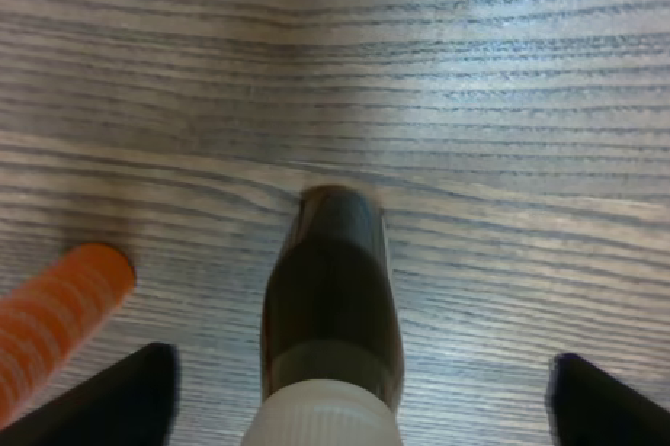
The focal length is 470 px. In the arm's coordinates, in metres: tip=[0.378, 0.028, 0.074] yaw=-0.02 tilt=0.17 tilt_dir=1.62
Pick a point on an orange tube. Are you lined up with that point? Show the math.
Orange tube: at (5, 355)
Going straight down, the gripper lands at: (358, 370)
Offset right in the image ≈ -0.093 m
Offset up in the image ≈ -0.014 m, after correcting for the viewing angle (in raw pixels, the point is above the landing spot)
Image right, in the arm's axes = (cos(yaw), sin(yaw)) = (cos(-0.02), sin(-0.02)) = (1.000, -0.020)
Image up, in the arm's axes = (-sin(yaw), cos(yaw)) = (0.020, 1.000)
Move = offset right * image right + offset up * image up = -0.093 * (1.000, -0.020) + (-0.014) * (0.020, 1.000) = (-0.093, -0.012) m
New position = tip + move = (0.378, 0.028) + (-0.093, -0.012) = (0.285, 0.016) m
Length of the move = sqrt((-0.093)^2 + (-0.012)^2) = 0.094 m
Lined up (within 0.02 m)? 0.094 >= 0.02, so no
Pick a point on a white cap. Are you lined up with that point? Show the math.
White cap: at (323, 429)
Going straight down, the gripper lands at: (358, 370)
Offset right in the image ≈ -0.005 m
Offset up in the image ≈ 0.006 m, after correcting for the viewing angle (in raw pixels, the point is below the landing spot)
Image right, in the arm's axes = (cos(yaw), sin(yaw)) = (cos(-0.02), sin(-0.02)) = (1.000, -0.020)
Image up, in the arm's axes = (-sin(yaw), cos(yaw)) = (0.020, 1.000)
Move = offset right * image right + offset up * image up = -0.005 * (1.000, -0.020) + 0.006 * (0.020, 1.000) = (-0.005, 0.006) m
New position = tip + move = (0.378, 0.028) + (-0.005, 0.006) = (0.373, 0.034) m
Length of the move = sqrt((-0.005)^2 + 0.006^2) = 0.008 m
Lined up (within 0.02 m)? 0.008 < 0.02, so yes
